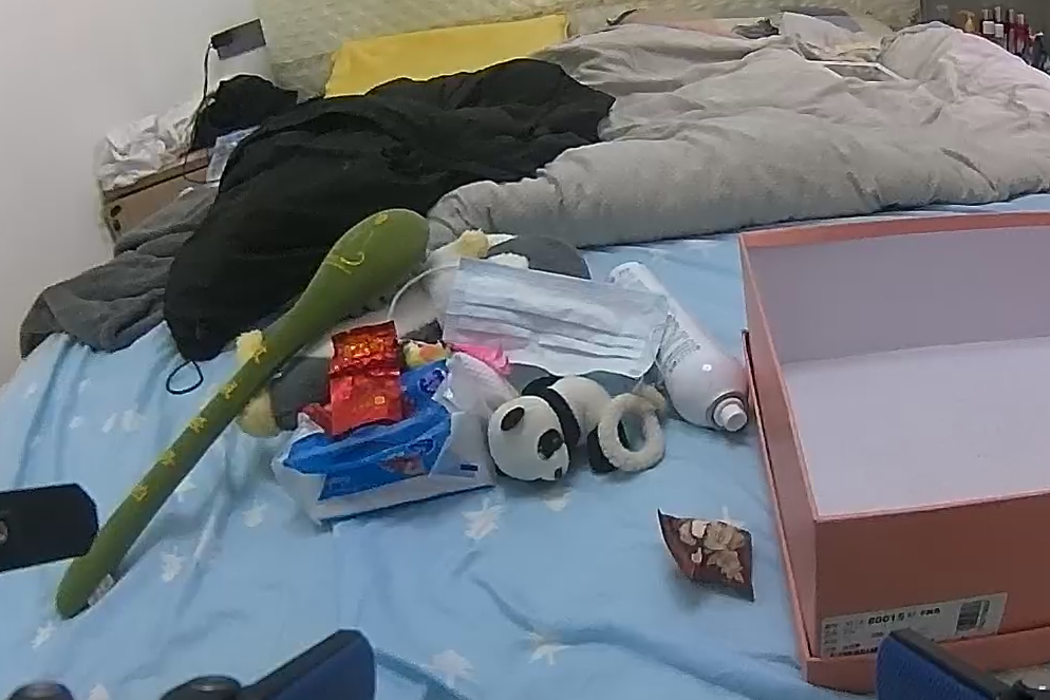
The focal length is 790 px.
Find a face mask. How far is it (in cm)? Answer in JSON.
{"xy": [556, 316], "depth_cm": 61.4}
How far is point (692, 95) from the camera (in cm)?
108.6
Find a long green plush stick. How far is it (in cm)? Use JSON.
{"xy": [249, 381], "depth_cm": 56.9}
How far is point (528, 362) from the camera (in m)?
0.603
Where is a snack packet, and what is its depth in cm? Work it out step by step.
Position in the image: (708, 553)
Edges: (668, 552), (752, 562)
Apparent size = sqrt((752 - 668)**2 + (562 - 552)**2) = 85 px
Physical size ~ 5.0 cm
Depth = focal length * physical size / apparent size = 790 * 5.0 / 85 = 46.5 cm
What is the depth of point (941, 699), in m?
0.102
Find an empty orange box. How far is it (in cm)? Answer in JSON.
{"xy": [1036, 525], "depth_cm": 30.8}
